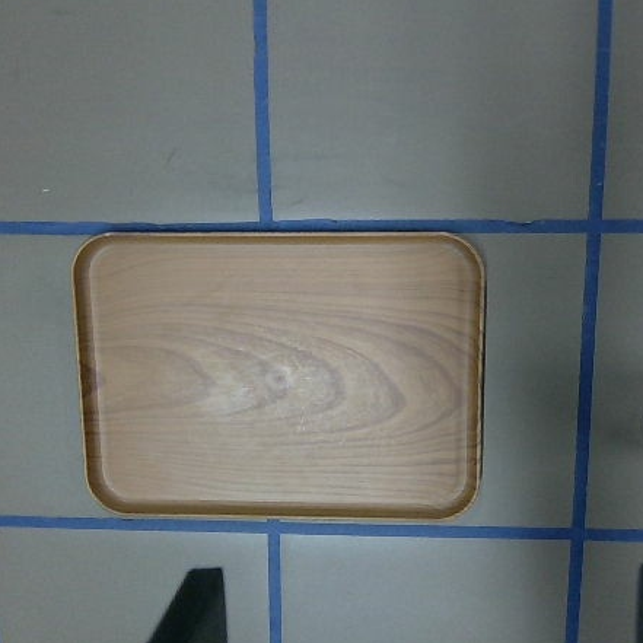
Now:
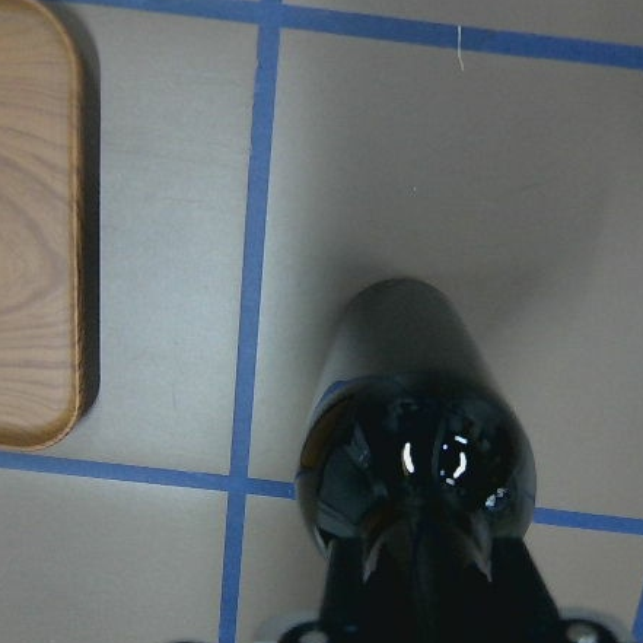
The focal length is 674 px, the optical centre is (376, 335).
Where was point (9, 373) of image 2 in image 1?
[423, 469]
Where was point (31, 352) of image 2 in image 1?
[438, 453]
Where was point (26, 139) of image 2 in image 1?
[441, 317]
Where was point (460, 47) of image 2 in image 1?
out of view
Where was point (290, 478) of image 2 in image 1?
[615, 526]
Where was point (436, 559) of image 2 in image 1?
out of view
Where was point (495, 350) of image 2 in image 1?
out of view
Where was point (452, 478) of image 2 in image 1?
out of view
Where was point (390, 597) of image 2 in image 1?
moved
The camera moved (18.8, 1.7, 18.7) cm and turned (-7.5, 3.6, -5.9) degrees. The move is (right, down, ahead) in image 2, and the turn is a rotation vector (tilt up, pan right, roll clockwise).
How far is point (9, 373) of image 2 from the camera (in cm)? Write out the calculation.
In image 1: (423, 469)
Lens distortion: small
Corrected for the turn = (423, 469) rotated by (7.5, -3.6, 5.9) degrees = (371, 381)
Disparity in x = 371 - 9 = 362 px
Pixels from centre = 371 - 376 = -5 px
Depth = (focal length · move right - pixels from centre · move ahead) / disparity = (674 · 18.8 - (-5) · 18.7) / 362 = (12671.2 - (-93.5)) / 362 = 12764.7 / 362 = 35.3 cm
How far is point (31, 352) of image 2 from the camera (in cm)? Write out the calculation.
In image 1: (438, 453)
Lens distortion: small
Corrected for the turn = (438, 453) rotated by (7.5, -3.6, 5.9) degrees = (387, 367)
Disparity in x = 387 - 31 = 356 px
Pixels from centre = 387 - 376 = 11 px
Depth = (focal length · move right - pixels from centre · move ahead) / disparity = (674 · 18.8 - 11 · 18.7) / 356 = (12671.2 - 205.7) / 356 = 12465.5 / 356 = 35.0 cm
